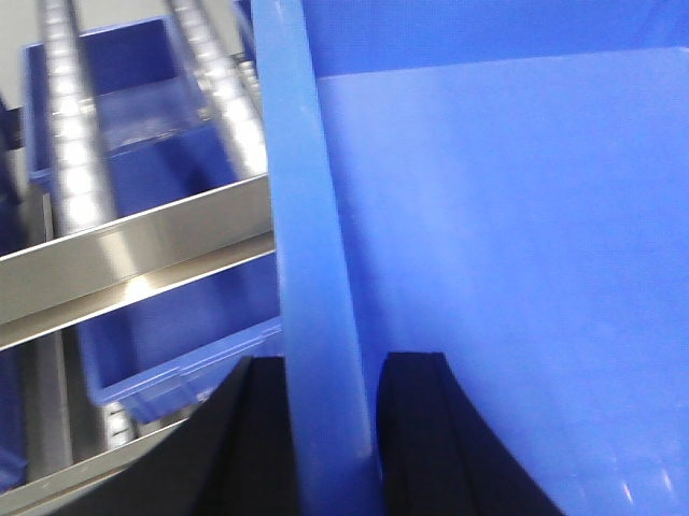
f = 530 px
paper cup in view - N
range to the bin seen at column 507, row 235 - 30.5 centimeters
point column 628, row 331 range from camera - 28.5 centimeters
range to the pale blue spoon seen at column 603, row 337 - not in frame
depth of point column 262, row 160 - 43.0 centimeters
